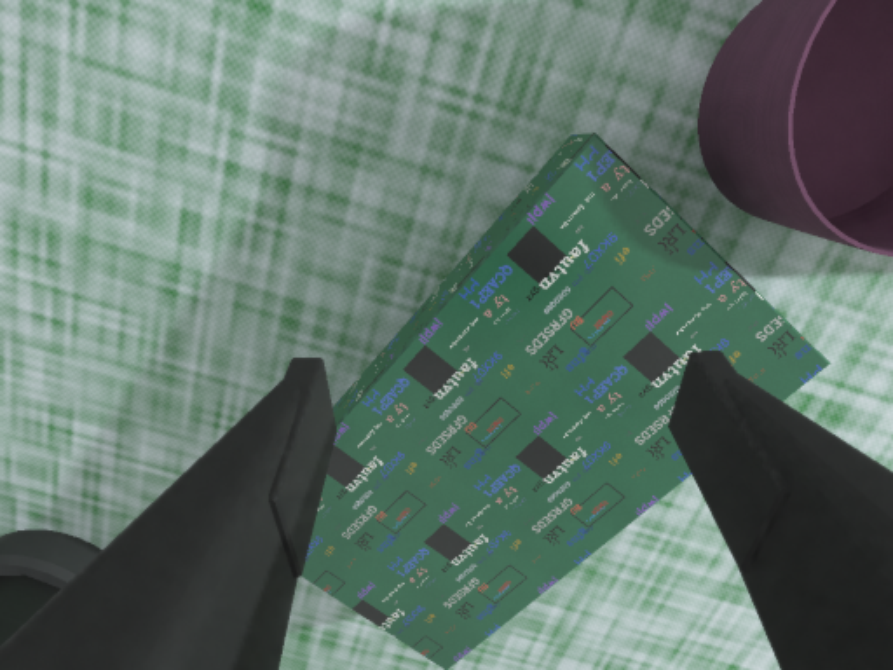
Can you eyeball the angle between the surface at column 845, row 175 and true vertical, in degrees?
About 90 degrees
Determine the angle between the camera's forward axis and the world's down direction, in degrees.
About 20 degrees
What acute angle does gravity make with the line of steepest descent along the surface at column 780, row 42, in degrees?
About 1 degree
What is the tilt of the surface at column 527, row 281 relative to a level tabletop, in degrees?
About 0 degrees
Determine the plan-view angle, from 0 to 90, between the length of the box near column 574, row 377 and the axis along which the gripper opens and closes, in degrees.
About 49 degrees
